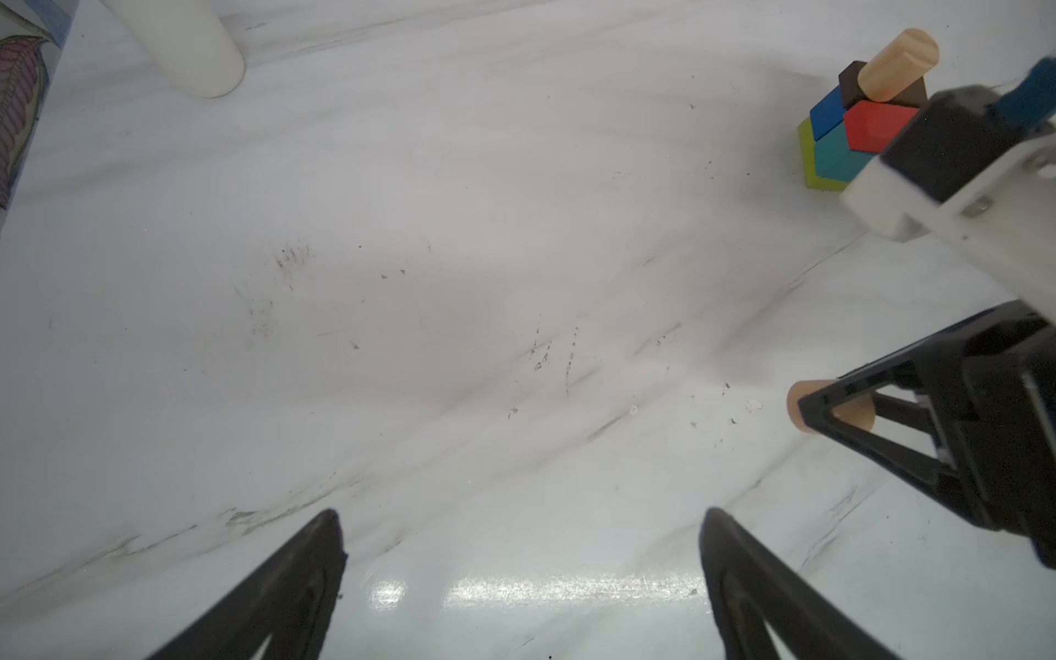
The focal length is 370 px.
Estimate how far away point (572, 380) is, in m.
0.265
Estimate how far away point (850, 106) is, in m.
0.287
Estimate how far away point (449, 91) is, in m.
0.302
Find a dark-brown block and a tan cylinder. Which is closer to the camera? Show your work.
Dark-brown block: pixel (911, 97), depth ≈ 28.3 cm
Tan cylinder: pixel (907, 58), depth ≈ 25.0 cm
Comparison: 25.0 < 28.3
Closer to the camera: tan cylinder
